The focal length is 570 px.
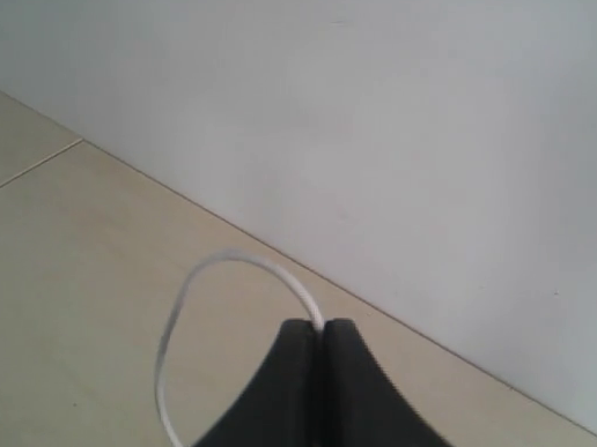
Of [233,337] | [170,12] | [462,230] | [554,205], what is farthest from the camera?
[233,337]

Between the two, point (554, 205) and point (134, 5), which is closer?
point (554, 205)

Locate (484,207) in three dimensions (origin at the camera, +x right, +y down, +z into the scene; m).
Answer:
(0.171, -0.015, 0.519)

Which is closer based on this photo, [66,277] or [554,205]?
[554,205]

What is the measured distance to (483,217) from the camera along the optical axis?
52.8cm

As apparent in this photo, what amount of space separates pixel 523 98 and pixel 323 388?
15.36 inches

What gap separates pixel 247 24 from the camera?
1.900 feet

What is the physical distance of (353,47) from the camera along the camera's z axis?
0.508 metres

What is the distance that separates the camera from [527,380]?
621 millimetres

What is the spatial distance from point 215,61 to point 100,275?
1.086ft

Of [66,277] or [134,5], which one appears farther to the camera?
[66,277]

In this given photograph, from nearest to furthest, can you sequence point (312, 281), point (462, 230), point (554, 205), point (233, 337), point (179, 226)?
point (554, 205), point (462, 230), point (233, 337), point (312, 281), point (179, 226)

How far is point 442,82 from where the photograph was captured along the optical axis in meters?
0.470

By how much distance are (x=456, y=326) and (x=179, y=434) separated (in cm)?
32.2

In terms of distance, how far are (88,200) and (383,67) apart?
559 mm

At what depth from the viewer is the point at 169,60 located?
70.1 cm

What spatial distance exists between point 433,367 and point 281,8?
1.404ft

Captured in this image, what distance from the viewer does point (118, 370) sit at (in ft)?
2.212

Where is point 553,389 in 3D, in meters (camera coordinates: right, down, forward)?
(0.268, 0.175, 0.603)

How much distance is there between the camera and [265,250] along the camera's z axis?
80.0 cm

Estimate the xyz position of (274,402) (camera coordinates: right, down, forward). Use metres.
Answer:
(-0.003, 0.026, 0.085)

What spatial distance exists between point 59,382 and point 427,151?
0.481m

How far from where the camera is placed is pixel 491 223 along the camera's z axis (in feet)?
1.723
